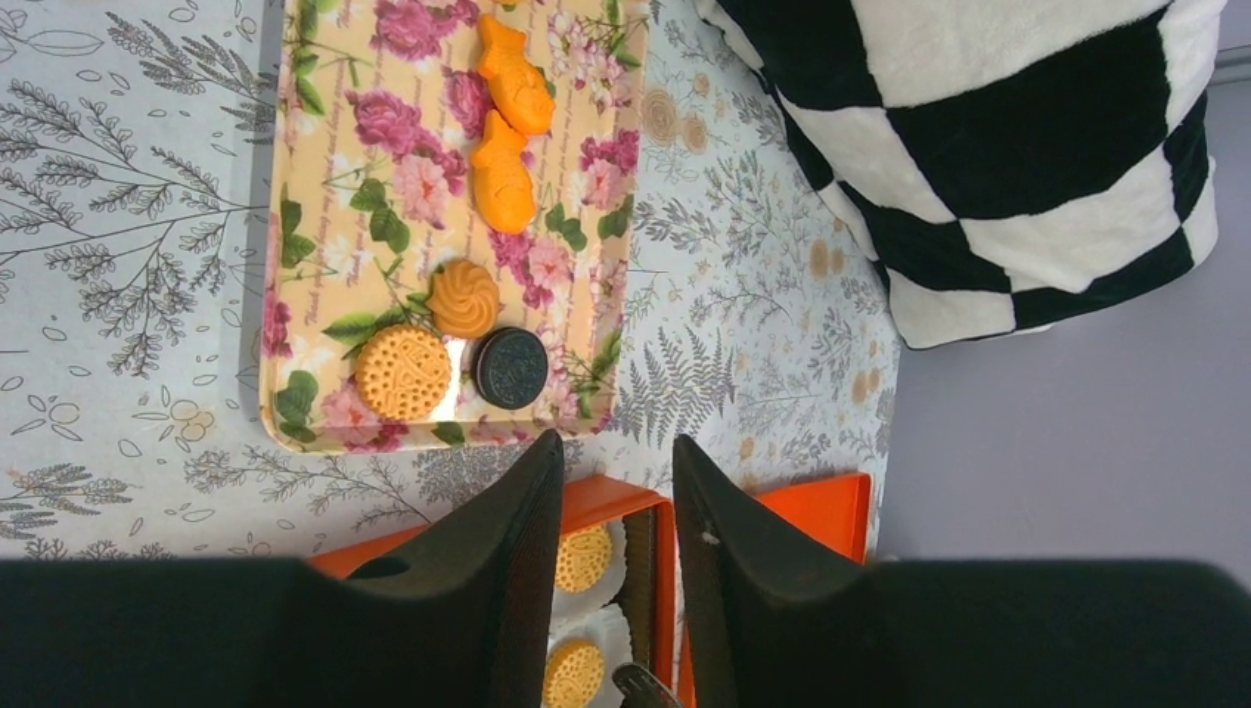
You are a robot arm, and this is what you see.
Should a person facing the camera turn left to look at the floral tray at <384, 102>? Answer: no
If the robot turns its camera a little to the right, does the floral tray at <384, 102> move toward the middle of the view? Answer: no
